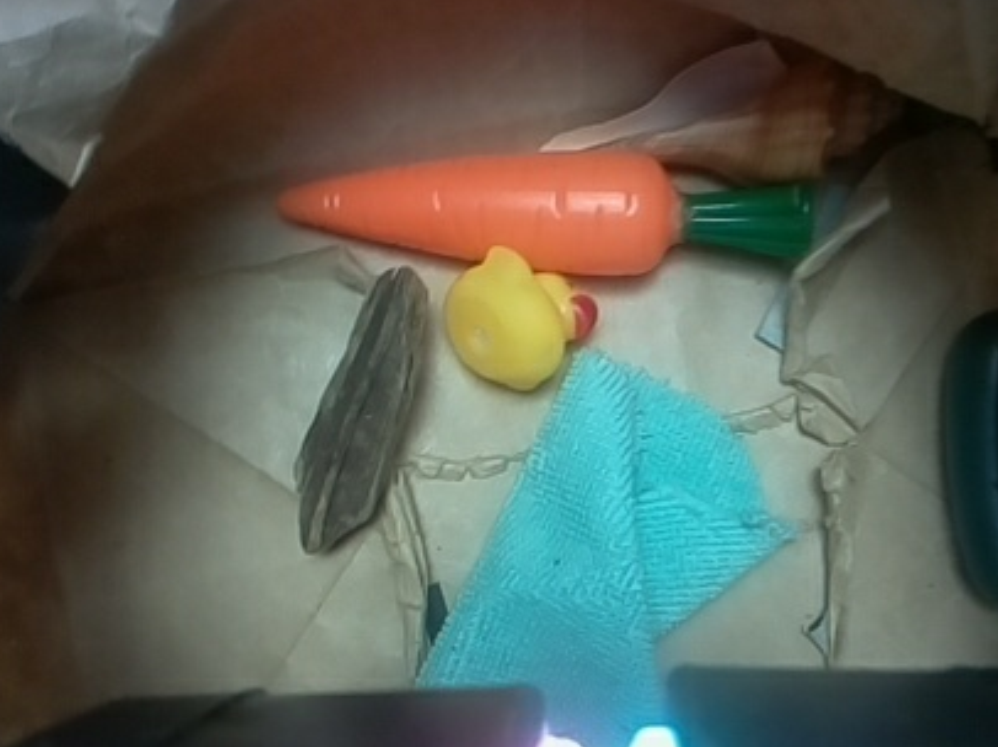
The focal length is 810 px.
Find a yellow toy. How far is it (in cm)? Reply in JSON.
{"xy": [510, 318], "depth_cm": 18.1}
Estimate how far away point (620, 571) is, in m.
0.18
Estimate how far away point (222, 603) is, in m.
0.20
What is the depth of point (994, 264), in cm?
20.0
